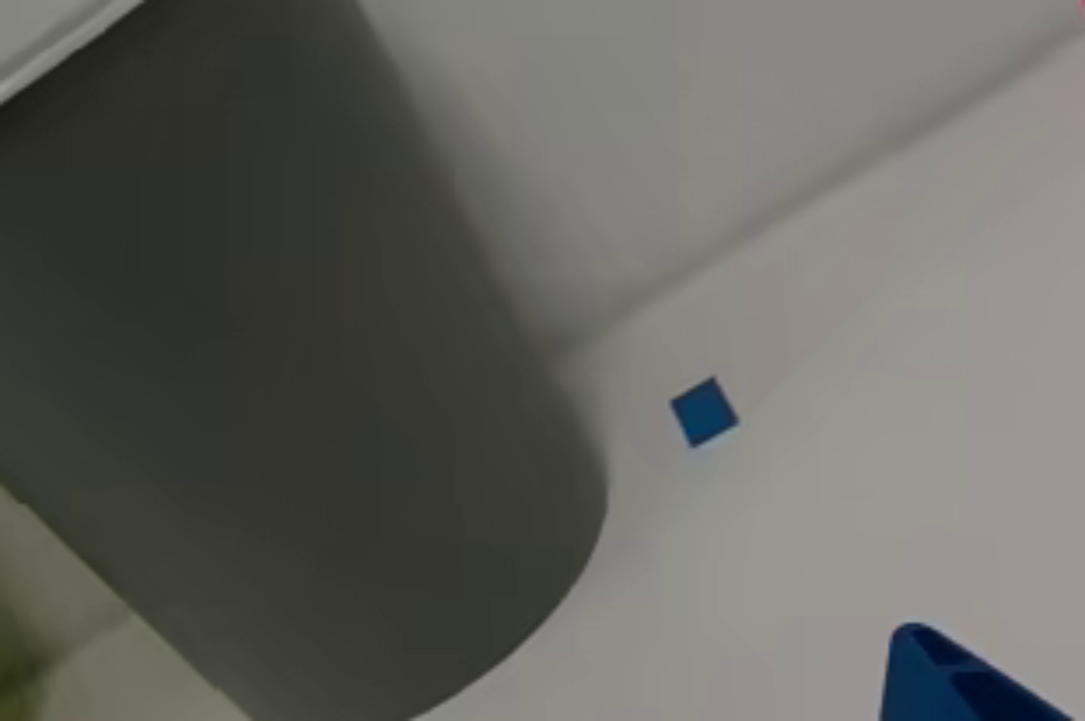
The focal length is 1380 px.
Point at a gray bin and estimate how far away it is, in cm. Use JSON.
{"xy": [225, 299], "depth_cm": 37.1}
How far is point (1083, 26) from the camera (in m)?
0.57
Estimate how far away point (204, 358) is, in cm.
37.4
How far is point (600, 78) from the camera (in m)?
0.56
